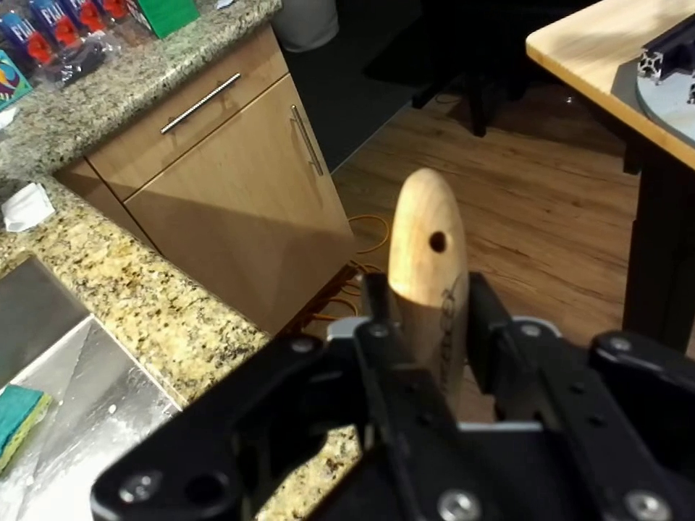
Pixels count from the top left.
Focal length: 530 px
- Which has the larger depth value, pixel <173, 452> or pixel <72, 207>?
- pixel <72, 207>
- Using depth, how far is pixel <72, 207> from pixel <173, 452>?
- 28.7 in
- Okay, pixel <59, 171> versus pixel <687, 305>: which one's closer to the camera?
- pixel <687, 305>
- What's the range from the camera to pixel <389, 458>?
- 3.2 in
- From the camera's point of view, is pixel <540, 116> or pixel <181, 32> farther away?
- pixel <540, 116>
